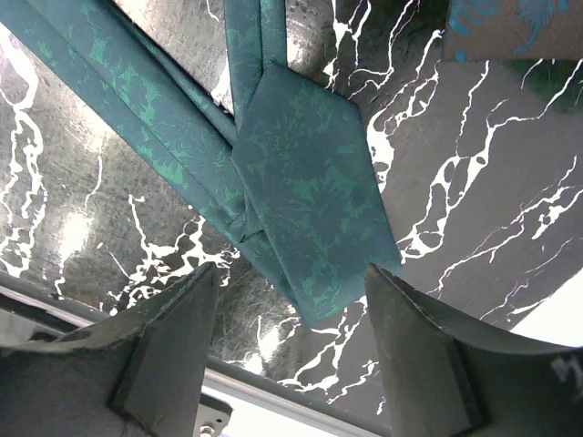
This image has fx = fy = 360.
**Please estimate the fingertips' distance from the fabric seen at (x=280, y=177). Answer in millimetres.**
77

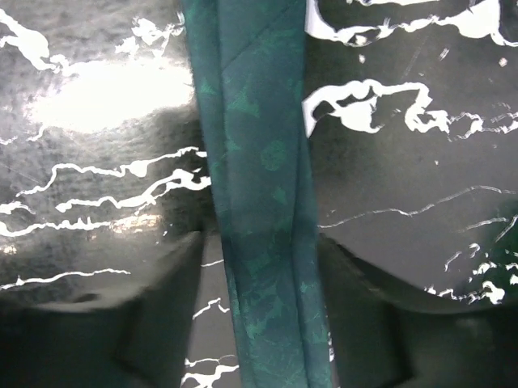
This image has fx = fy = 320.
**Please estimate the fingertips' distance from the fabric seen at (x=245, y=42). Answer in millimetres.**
83

